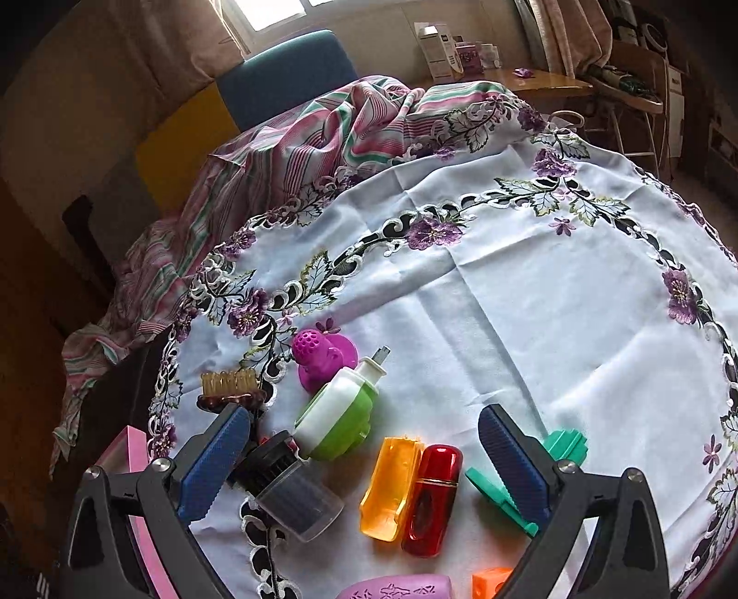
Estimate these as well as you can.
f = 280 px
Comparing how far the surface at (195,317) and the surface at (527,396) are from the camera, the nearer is the surface at (527,396).
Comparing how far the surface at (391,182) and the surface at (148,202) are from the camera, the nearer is the surface at (391,182).
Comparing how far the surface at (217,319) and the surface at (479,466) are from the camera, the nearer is the surface at (479,466).
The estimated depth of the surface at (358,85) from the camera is 15.2 inches.
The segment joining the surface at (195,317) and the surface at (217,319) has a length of 2.2 inches.
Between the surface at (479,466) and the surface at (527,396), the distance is 2.2 inches.
